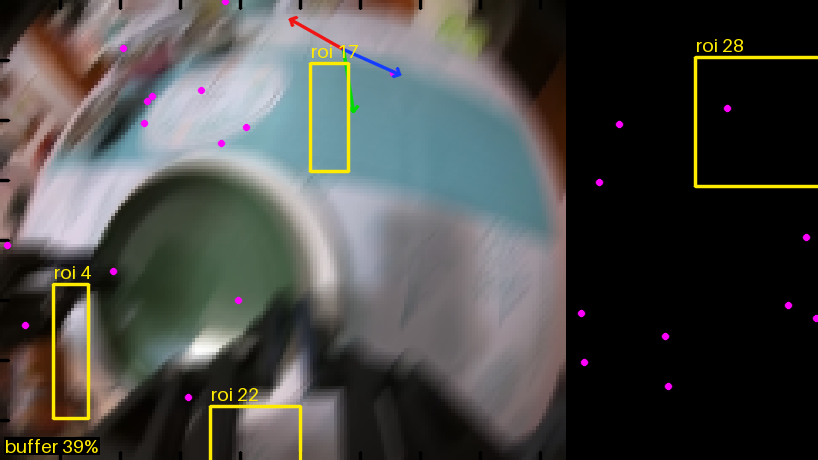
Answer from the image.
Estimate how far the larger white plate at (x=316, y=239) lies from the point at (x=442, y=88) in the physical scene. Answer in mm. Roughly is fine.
It's about 294 mm.
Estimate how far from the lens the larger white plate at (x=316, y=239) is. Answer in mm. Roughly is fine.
147 mm or so.
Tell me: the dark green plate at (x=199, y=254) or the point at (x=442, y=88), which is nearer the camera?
The dark green plate at (x=199, y=254) is closest.
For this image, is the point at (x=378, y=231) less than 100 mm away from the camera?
no
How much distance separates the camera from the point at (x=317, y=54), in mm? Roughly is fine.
I'd say 247 mm.
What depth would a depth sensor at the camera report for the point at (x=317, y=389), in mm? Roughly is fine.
Depth: 61 mm.
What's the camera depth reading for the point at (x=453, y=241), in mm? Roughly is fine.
Looks like 148 mm.
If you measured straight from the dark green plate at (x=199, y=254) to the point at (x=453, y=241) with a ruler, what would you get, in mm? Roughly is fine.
Roughly 206 mm in a straight line.
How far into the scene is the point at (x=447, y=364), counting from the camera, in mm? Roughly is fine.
117 mm or so.
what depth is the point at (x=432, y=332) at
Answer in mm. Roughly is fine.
129 mm, roughly.
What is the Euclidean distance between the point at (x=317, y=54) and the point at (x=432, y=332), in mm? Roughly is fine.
Looks like 356 mm.
